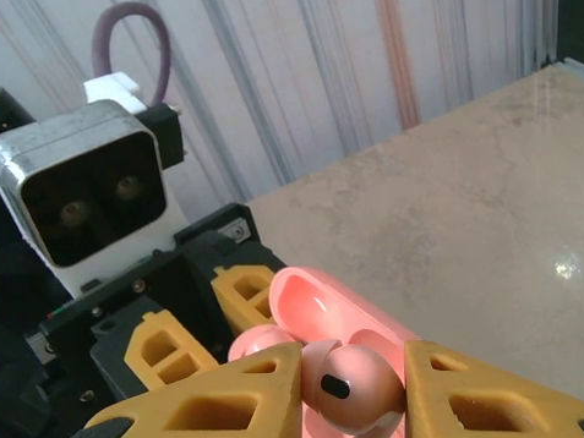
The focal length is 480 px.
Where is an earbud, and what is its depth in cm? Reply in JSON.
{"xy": [350, 384], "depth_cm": 8.4}
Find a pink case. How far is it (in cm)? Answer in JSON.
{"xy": [315, 310], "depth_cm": 14.4}
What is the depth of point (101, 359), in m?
0.149
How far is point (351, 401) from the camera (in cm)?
8.4
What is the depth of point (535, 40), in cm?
79.4
